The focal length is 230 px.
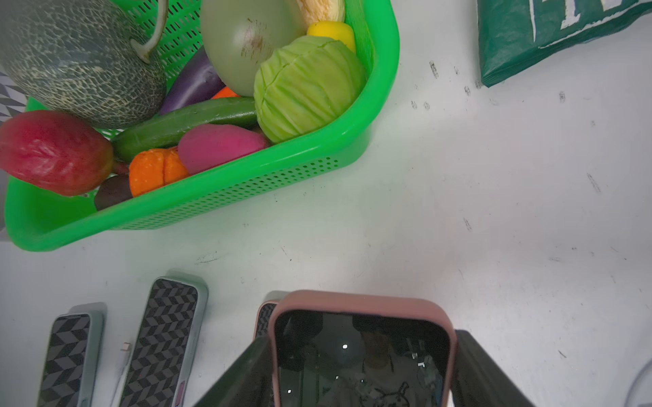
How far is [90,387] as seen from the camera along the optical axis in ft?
0.830

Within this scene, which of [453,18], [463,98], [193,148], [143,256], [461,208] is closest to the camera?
[193,148]

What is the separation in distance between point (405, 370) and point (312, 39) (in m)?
0.192

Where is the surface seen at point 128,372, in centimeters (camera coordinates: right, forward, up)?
(-21.4, 23.4, -15.6)

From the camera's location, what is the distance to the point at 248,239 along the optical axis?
0.244 m

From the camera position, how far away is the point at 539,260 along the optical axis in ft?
0.580

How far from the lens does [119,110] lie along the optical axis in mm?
227

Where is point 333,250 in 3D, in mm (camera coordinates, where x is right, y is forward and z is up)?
(-2, 219, -37)

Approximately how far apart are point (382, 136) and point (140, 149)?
249 mm

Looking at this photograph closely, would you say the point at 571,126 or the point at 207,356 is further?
the point at 207,356

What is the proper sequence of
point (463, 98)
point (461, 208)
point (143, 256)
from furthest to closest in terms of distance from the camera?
point (143, 256)
point (463, 98)
point (461, 208)

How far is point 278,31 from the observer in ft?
0.631

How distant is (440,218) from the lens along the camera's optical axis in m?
0.201

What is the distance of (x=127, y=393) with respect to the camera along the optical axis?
22.8 centimetres

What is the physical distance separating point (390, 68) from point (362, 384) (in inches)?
5.96

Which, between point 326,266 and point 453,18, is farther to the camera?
point 453,18

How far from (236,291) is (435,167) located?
228 mm

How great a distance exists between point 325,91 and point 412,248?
13.9cm

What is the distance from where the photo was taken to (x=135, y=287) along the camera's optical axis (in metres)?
0.268

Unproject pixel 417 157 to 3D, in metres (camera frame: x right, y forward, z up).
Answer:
(0.078, 0.218, 0.046)

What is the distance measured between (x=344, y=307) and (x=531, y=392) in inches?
7.03

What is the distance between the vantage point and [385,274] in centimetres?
20.2

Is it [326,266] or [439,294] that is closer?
[439,294]
